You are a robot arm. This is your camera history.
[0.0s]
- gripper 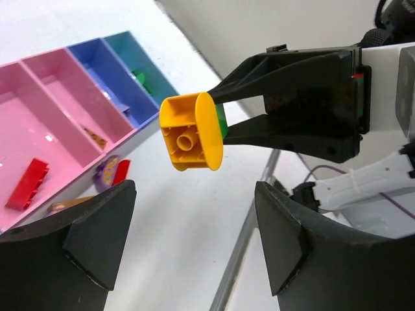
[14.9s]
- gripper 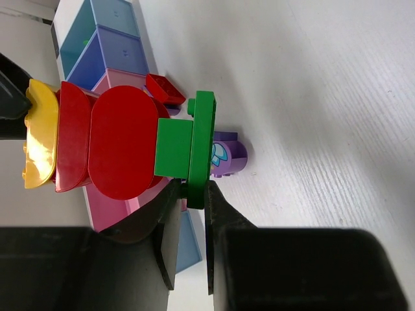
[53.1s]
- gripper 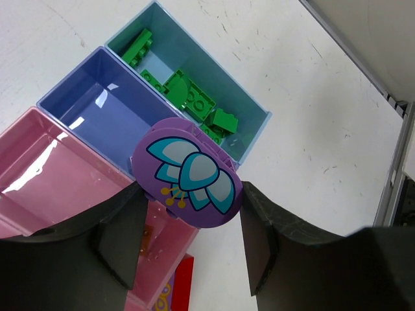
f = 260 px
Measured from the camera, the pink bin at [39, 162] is 24.3 centimetres away.
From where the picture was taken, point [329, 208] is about 40.5 centimetres away.
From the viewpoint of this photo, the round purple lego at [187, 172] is 12.7 centimetres away.
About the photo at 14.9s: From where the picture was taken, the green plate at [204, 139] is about 13.6 centimetres away.
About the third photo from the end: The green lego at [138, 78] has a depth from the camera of 49.3 centimetres.
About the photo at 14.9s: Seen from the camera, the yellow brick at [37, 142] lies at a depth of 14.5 centimetres.
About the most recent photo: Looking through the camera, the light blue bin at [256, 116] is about 29.3 centimetres away.
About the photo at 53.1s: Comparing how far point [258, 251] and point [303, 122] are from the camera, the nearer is point [258, 251].
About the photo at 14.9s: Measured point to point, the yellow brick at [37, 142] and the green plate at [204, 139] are 9.6 centimetres apart.
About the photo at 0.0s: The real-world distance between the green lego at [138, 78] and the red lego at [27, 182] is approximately 27.2 centimetres.
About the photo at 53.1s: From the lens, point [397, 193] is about 48.2 centimetres away.
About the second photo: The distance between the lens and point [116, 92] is 14.0 centimetres.
